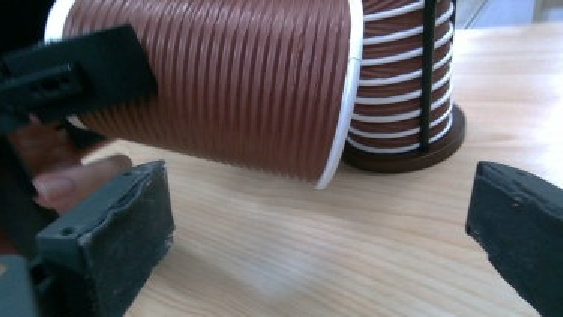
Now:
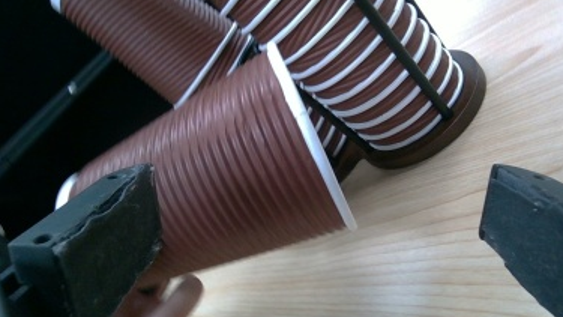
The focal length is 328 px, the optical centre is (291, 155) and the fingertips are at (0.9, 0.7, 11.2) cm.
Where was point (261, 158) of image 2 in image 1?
[298, 75]
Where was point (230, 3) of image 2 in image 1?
out of view
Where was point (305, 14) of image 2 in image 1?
out of view
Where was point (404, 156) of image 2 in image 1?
[370, 161]
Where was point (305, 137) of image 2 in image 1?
[346, 81]
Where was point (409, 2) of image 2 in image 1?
[451, 41]
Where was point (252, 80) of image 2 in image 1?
[326, 9]
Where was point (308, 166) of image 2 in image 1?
[333, 107]
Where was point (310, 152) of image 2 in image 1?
[341, 96]
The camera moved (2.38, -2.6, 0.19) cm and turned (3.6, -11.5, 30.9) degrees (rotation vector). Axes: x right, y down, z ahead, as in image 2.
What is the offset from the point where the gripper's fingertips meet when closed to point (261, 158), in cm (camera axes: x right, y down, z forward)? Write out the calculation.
Match in image 1: (298, 75)
Lens distortion: small
Corrected for the turn = (298, 75) rotated by (-3.6, 11.5, -30.9) degrees = (324, 85)
Parallax in y = 85 - 158 = -73 px
Pixels from centre = 85 - 155 = -70 px
Depth = (focal length · move down - pixels from centre · move ahead) / parallax = (328 · (-2.6) - (-70) · 0.19) / (-73) = (-852.8 - (-13.3)) / (-73) = -839.5 / (-73) = 11.5 cm
Right of the camera = (x - centre x) · depth / focal length = (261 - 291) · 11.5 / 328 = -1.1 cm
Down from the camera = (y - centre y) · depth / focal length = (158 - 155) · 11.5 / 328 = 0.1 cm
From the fingertips = (right, down, depth) - fingertips = (-1.1, 0.1, 11.5) - (0.9, 0.7, 11.2) = (-2.0, -0.6, 0.3) cm
Between the fingers? yes
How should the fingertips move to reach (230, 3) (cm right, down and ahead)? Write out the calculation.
Match in image 1: out of view, so can't triangulate
Depth by eye ≈ 18.2 cm
Right of the camera = (x - centre x) · depth / focal length = (230 - 291) · 18.2 / 328 = -3.4 cm
Down from the camera = (y - centre y) · depth / focal length = (3 - 155) · 18.2 / 328 = -8.4 cm
From the fingertips = (right, down, depth) - fingertips = (-3.4, -8.4, 18.2) - (0.9, 0.7, 11.2) = (-4.3, -9.1, 7.0) cm
Between the fingers? no
